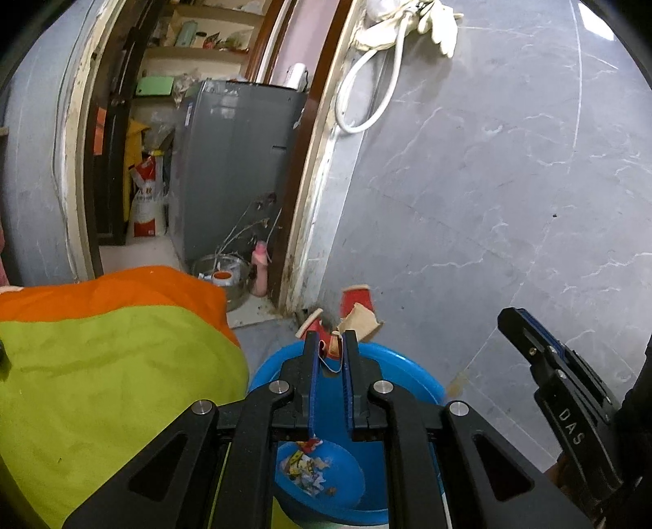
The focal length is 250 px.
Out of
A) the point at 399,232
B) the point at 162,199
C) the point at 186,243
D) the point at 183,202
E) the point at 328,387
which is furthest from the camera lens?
the point at 162,199

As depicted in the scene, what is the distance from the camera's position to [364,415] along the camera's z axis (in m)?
0.06

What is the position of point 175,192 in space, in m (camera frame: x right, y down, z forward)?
(-0.736, -0.395, 0.997)

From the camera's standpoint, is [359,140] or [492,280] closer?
[492,280]

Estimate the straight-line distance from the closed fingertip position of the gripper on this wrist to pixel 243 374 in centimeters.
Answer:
13.1

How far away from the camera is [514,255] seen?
0.42 meters

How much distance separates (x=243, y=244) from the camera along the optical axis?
1.04 meters

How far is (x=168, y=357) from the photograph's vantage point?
14.7 centimetres

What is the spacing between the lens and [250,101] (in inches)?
30.35

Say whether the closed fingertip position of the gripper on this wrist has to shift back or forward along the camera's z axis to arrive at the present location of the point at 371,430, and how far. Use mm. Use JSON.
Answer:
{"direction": "back", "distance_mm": 70}

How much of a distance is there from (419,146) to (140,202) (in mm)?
1411

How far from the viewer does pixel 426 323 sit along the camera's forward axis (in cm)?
62.0

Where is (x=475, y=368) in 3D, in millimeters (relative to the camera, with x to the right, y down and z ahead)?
(361, 231, 503)

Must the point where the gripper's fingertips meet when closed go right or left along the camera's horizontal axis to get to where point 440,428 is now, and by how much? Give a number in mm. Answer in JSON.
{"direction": "right", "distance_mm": 33}

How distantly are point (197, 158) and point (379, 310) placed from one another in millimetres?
853

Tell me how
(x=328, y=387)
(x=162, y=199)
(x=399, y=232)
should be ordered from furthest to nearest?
(x=162, y=199)
(x=399, y=232)
(x=328, y=387)

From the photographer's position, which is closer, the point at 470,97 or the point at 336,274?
the point at 470,97

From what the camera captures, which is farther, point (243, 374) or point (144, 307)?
point (243, 374)

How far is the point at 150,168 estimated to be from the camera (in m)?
1.05

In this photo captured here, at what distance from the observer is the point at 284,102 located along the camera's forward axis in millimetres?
850

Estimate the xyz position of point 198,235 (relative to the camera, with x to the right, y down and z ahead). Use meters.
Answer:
(-0.542, -0.163, 0.941)

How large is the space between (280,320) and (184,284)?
726 mm

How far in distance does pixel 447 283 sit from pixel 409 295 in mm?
123

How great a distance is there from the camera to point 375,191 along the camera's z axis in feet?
2.32

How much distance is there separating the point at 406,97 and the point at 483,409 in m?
0.87

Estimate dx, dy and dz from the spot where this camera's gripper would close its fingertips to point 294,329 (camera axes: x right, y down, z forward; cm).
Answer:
(-12.5, 17.4, 80.1)

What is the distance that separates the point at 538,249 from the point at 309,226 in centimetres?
66.7
